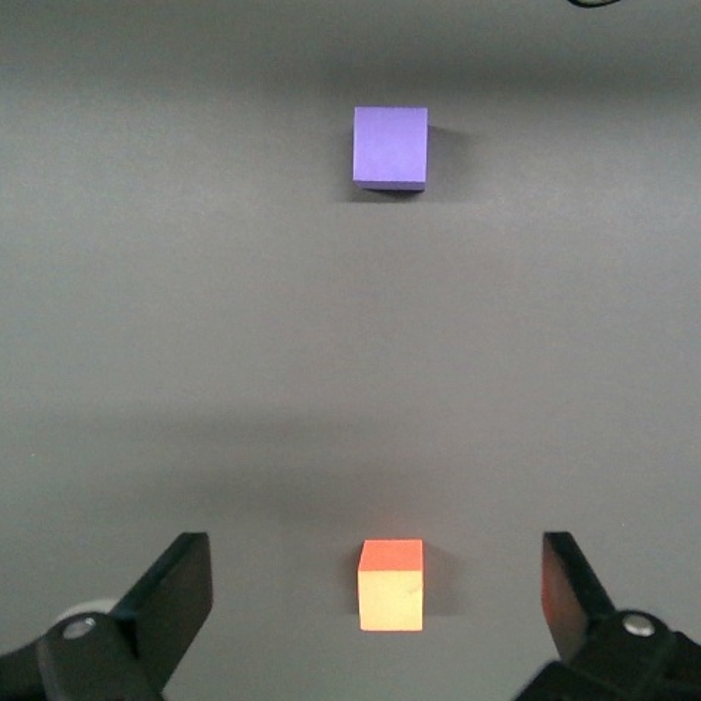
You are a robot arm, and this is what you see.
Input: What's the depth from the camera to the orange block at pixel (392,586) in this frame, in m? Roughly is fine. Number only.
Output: 0.54
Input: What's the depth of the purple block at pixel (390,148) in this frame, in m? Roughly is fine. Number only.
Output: 0.47
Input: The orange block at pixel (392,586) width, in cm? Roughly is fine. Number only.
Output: 6
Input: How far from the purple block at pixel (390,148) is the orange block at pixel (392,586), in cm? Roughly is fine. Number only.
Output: 40
